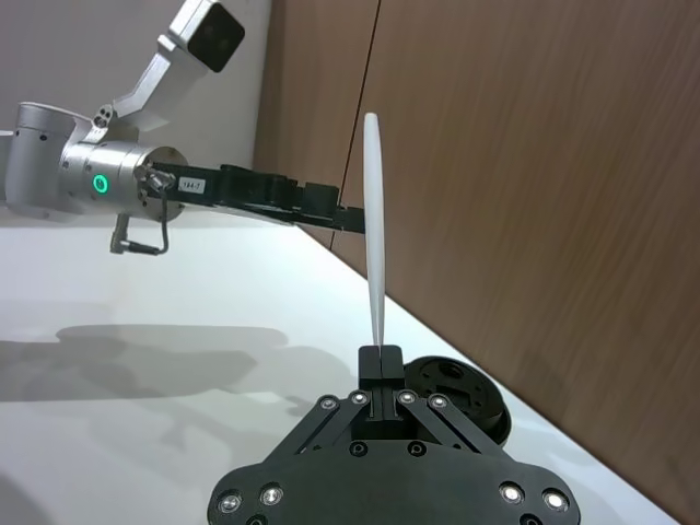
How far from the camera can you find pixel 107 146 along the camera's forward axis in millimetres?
328

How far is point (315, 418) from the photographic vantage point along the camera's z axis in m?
0.130

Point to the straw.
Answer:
[374,229]

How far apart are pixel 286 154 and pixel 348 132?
0.841ft

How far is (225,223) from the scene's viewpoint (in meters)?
0.838

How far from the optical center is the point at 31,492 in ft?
1.023

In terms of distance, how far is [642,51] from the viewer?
0.351 m

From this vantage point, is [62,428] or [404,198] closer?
[62,428]

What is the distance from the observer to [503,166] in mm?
466

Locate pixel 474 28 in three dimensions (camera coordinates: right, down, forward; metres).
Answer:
(0.143, -0.268, 0.490)

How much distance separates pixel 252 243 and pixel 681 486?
655 mm

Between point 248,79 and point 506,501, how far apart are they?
3.316 feet

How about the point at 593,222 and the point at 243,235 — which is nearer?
the point at 593,222

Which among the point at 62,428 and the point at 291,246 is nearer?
the point at 62,428

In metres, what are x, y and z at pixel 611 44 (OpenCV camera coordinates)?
(0.228, -0.190, 0.370)

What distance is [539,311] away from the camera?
1.488 ft

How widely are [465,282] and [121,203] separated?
1.274ft

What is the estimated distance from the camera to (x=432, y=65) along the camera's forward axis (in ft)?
1.805
